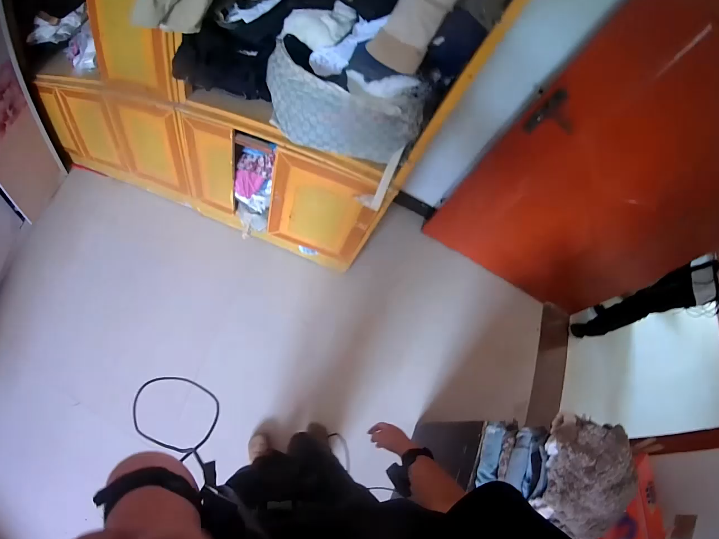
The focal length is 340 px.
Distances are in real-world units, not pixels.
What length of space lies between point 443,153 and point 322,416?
1.406 meters

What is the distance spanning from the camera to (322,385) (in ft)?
4.869

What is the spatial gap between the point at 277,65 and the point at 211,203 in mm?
783

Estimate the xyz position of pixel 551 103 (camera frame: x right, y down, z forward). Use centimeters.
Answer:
(65.0, -60.2, 95.3)

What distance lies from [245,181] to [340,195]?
42.3 cm

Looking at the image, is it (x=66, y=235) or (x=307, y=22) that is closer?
(x=307, y=22)

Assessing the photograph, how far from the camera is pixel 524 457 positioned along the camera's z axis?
0.771 metres

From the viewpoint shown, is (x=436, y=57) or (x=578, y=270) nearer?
(x=436, y=57)

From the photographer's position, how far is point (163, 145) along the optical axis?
44.86 inches

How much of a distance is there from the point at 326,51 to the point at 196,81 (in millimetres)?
399

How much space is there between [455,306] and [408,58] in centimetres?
135.1

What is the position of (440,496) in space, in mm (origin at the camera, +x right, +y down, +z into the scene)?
(122, 332, 416)

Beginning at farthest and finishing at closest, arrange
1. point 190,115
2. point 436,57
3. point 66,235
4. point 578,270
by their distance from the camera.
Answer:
point 578,270 → point 66,235 → point 190,115 → point 436,57

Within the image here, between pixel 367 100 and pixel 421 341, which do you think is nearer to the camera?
pixel 367 100

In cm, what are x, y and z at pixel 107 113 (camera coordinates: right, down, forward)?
(-101.6, -68.6, 101.9)

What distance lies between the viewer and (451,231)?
1.734m

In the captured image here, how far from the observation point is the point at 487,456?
846mm

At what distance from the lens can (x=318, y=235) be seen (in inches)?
52.18

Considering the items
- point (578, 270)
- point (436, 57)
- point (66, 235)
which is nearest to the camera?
point (436, 57)

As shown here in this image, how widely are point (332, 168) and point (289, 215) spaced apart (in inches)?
12.83

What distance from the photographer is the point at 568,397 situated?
5.415ft

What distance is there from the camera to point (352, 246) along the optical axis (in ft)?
4.407

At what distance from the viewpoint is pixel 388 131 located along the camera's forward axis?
90.3cm
